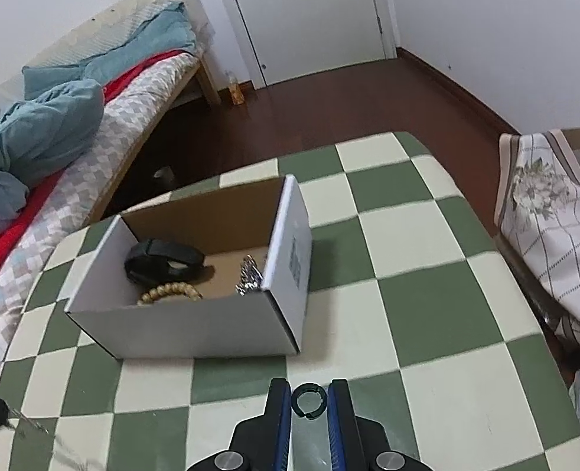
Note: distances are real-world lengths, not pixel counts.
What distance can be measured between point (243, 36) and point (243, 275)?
213.7 cm

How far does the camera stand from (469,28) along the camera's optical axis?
3.676 feet

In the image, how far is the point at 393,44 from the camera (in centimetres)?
206.4

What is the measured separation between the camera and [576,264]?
470 mm

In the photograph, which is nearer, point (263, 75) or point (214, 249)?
point (214, 249)

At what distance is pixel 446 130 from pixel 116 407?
1.412m

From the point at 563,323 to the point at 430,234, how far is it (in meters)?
0.408

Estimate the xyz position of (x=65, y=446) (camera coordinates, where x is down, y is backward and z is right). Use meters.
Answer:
(0.172, -0.233, -0.201)

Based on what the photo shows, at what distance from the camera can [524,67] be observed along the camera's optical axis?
0.867 m

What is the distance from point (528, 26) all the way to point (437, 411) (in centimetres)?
110.0

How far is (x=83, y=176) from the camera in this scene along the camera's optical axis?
2.361 ft

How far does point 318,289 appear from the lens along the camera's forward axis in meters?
0.286

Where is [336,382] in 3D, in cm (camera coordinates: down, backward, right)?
(4.7, -10.9, 1.5)

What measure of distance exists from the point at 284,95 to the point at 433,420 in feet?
6.772

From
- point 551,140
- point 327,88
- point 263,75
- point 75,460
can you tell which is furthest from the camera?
point 263,75

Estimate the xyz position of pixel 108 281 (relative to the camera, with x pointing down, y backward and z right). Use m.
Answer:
(0.036, -0.300, -0.165)

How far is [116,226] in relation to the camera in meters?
0.324

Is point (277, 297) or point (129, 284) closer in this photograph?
point (277, 297)

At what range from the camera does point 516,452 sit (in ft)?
0.496

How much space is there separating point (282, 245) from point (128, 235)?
0.620ft

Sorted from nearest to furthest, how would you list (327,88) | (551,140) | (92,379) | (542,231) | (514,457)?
1. (514,457)
2. (92,379)
3. (542,231)
4. (551,140)
5. (327,88)

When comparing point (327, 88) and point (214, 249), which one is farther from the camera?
point (327, 88)

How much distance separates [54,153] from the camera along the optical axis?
0.653 metres
